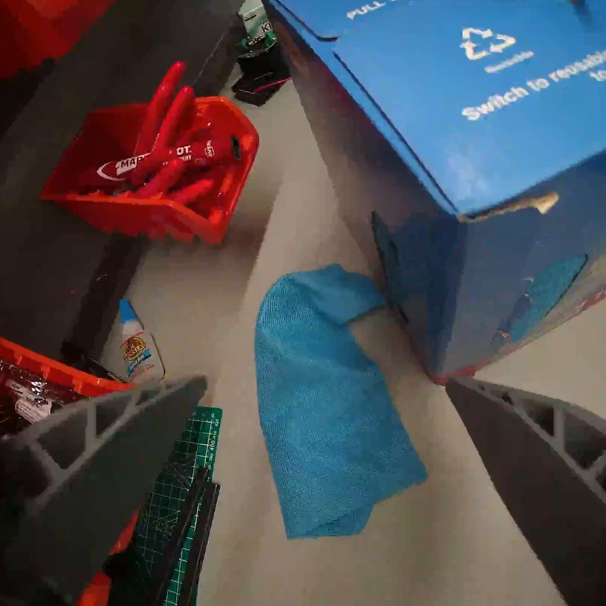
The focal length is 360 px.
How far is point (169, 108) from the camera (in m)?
0.277
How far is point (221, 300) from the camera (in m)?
0.379
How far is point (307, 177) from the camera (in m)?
0.419
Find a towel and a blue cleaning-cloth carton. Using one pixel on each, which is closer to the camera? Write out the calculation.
Towel: at (328, 419), depth ≈ 29.2 cm
Blue cleaning-cloth carton: at (547, 91), depth ≈ 9.3 cm
Compare the depths: 9.3 < 29.2
Closer: blue cleaning-cloth carton
